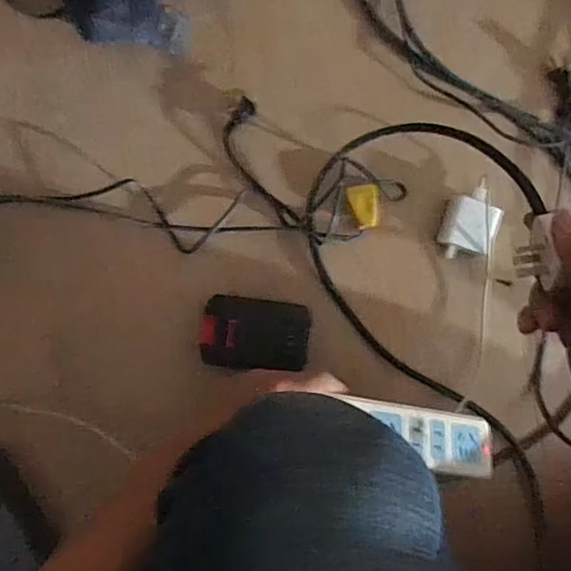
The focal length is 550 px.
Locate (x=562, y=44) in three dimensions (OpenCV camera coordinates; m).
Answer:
(0.337, -0.293, 0.651)

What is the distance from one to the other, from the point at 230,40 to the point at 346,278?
1.026 feet

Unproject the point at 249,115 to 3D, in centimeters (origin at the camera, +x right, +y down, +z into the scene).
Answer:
(-4.2, -19.8, 64.0)

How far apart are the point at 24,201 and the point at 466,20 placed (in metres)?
0.567

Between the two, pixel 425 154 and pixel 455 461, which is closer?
pixel 455 461

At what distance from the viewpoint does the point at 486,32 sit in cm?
65.8

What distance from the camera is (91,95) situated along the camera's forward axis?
2.090 feet

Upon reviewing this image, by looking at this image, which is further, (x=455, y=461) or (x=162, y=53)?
(x=162, y=53)

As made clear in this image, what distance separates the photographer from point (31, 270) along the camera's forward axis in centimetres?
63.0

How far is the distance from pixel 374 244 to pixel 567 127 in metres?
0.274

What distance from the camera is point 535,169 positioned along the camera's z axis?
64.9 centimetres

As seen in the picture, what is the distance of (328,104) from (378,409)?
0.370 m

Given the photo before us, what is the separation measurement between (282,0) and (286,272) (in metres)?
0.328

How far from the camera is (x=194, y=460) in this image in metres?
0.303

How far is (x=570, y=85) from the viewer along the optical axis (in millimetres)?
640

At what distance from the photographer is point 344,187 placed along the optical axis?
60.7cm

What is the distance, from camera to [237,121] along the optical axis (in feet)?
2.077

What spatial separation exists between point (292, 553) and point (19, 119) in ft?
1.851

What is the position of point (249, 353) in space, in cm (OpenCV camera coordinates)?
(-3.6, 6.8, 56.3)

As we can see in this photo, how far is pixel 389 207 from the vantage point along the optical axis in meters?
0.642
